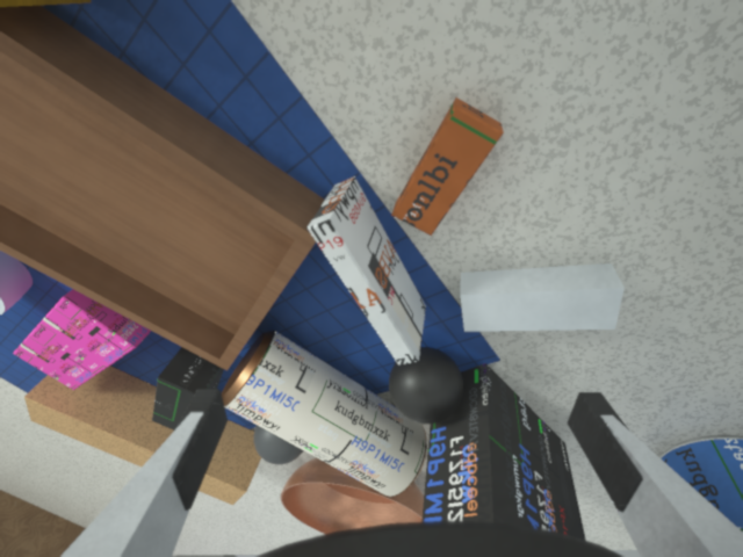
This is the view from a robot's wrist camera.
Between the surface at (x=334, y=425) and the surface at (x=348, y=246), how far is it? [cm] 12.8
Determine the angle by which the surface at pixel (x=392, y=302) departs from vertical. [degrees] 0
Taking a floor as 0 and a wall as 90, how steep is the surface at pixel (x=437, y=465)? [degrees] 90
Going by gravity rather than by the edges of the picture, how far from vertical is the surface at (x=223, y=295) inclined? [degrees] 90
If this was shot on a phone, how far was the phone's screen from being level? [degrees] 40
